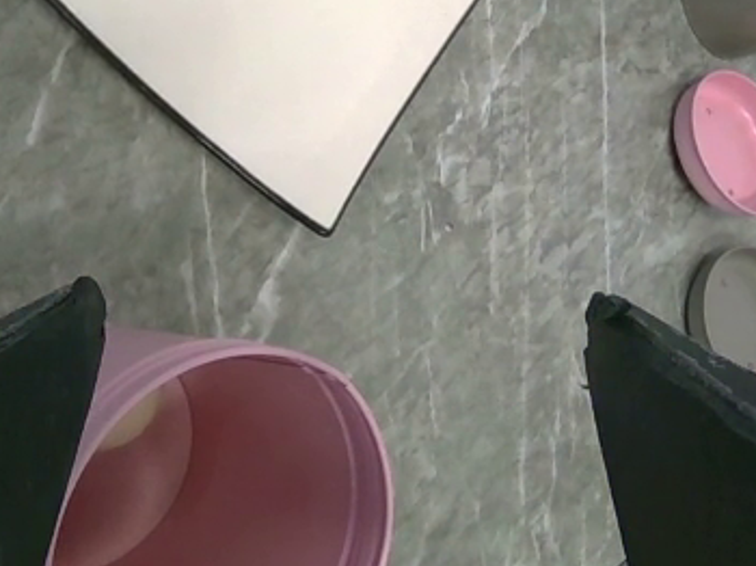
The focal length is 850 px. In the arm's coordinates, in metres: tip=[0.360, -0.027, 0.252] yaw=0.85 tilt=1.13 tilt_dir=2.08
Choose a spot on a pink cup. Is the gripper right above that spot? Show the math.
Pink cup: pixel (268, 549)
Where the gripper would land: (22, 314)
Offset right in the image ≈ 0.068 m
Offset up in the image ≈ -0.082 m
Image right, in the arm's axes = (cos(yaw), sin(yaw)) = (cos(0.85), sin(0.85)) = (0.660, 0.751)
Image up, in the arm's axes = (-sin(yaw), cos(yaw)) = (-0.751, 0.660)
Move = offset right × image right + offset up × image up = 0.068 × (0.660, 0.751) + (-0.082) × (-0.751, 0.660) = (0.106, -0.003) m
New position = tip + move = (0.360, -0.027) + (0.106, -0.003) = (0.466, -0.030) m
Distance to move = √(0.106² + (-0.003)²) = 0.106 m
Lined up (within 0.02 m)? 0.106 ≥ 0.02, so no
